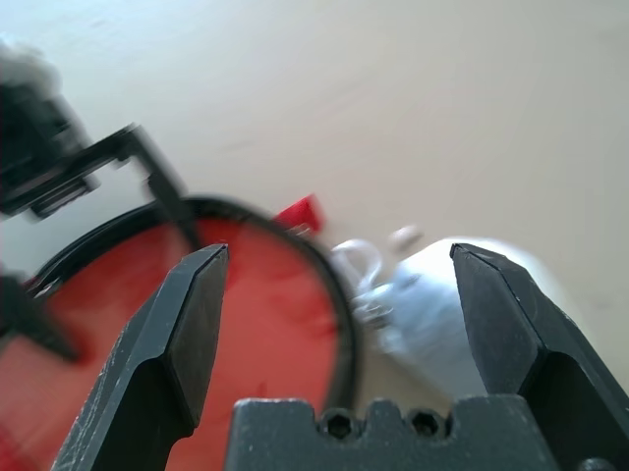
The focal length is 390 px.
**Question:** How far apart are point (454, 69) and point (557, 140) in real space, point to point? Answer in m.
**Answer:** 0.102

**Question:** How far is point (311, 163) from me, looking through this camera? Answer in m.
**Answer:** 0.269

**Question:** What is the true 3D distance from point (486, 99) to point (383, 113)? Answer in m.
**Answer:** 0.084

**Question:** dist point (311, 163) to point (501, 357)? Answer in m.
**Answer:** 0.198

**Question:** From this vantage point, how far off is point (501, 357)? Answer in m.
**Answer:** 0.092

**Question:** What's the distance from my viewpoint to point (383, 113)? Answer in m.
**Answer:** 0.295

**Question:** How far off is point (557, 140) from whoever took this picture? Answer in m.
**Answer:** 0.280

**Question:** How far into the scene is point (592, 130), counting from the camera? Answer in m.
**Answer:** 0.285

